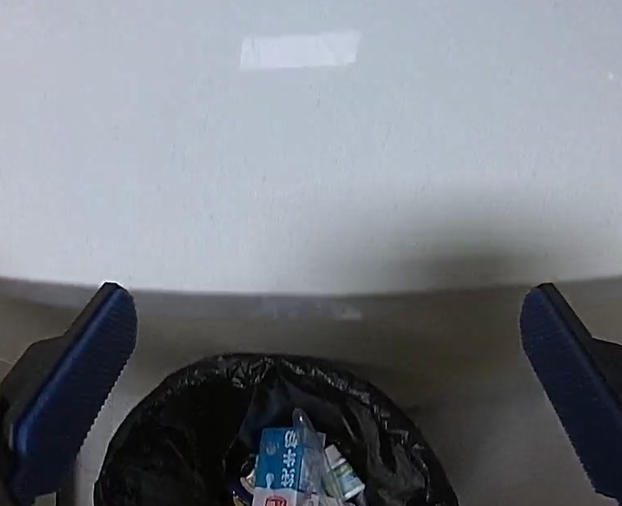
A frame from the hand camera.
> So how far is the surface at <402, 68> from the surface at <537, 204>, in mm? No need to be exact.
~94 millimeters
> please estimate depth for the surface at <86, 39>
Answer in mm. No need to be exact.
~268 millimeters
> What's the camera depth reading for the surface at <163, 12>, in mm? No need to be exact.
~269 millimeters
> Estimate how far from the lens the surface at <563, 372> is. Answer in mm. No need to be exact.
~91 millimeters
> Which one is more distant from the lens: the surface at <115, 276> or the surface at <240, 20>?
The surface at <240, 20>
